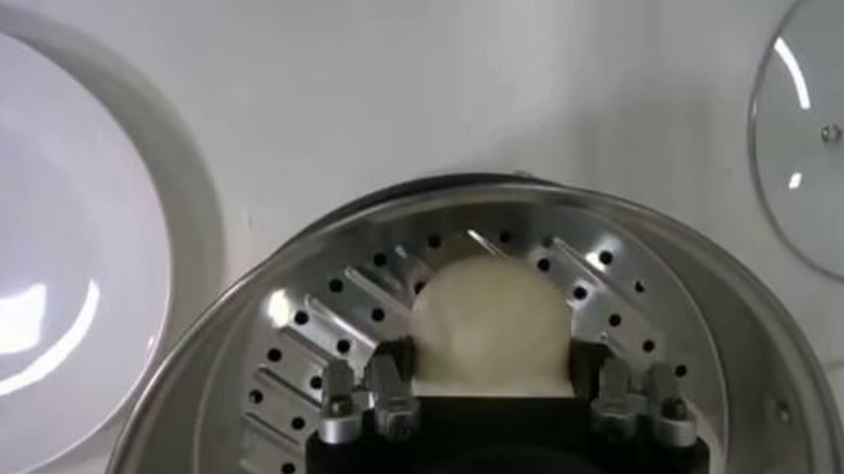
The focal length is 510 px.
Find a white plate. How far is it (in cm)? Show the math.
Position in the image: (68, 242)
Endpoints: (69, 76), (69, 450)
Size in pixels = 450 - 76 = 374 px
Real size ≈ 26.0 cm
Depth = focal length × real size / size in pixels = 510 × 26.0 / 374 = 35.5 cm
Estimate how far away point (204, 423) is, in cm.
24.0
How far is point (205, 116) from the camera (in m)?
0.36
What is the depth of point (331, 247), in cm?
23.5
